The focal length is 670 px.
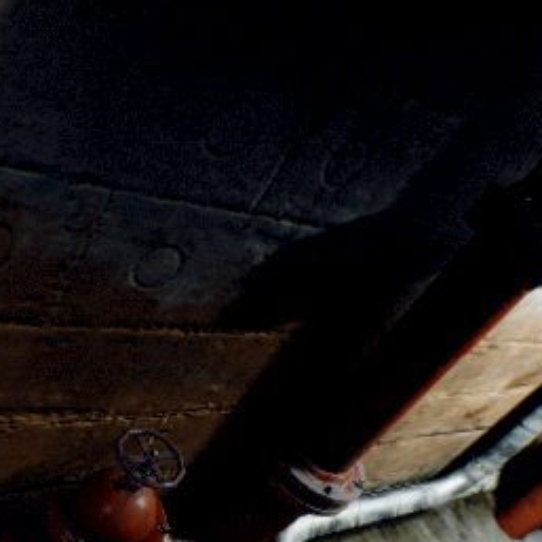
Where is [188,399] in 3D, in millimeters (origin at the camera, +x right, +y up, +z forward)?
(-235, -367, 1843)

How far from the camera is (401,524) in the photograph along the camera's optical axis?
3577 mm

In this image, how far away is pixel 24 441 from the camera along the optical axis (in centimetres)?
158

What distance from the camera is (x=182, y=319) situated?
5.19 feet

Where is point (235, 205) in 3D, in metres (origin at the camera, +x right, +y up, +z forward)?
(-0.08, 0.12, 1.42)

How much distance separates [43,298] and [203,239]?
1.15ft

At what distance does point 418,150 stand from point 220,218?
0.50m

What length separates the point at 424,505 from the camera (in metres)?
3.44

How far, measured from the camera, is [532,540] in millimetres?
4171

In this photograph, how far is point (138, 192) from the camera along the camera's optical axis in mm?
1261

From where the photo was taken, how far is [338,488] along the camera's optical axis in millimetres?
2262

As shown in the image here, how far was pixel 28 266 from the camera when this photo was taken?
1.23 meters

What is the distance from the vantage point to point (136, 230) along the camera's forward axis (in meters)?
1.32

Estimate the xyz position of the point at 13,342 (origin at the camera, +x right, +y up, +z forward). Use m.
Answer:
(-0.53, -0.15, 1.34)
